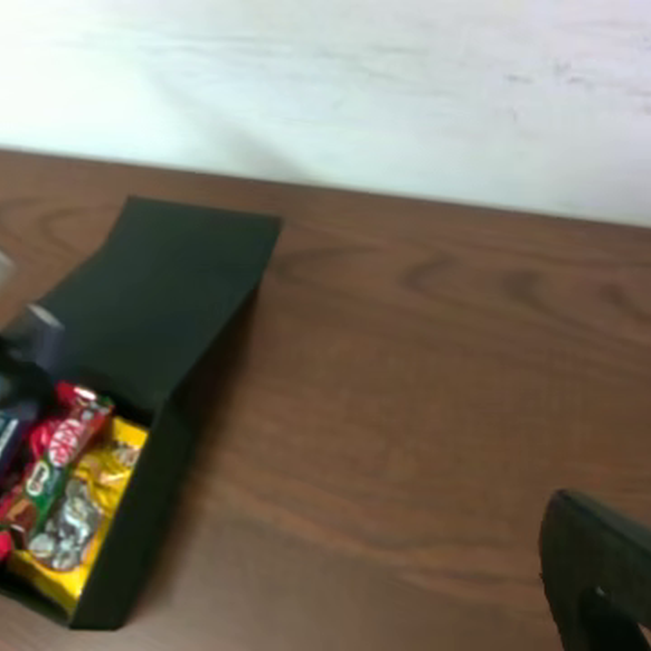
<question>Please state the horizontal and vertical adjustment that aligns the gripper's axis with the yellow packet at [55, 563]. (Unit: meters) Just the number. Count right and down as positive.</question>
<answer>(-0.155, 0.297)</answer>
<question>Would moving the gripper 0.1 meters in its pointing direction leave it still before the yellow packet?</question>
<answer>yes</answer>
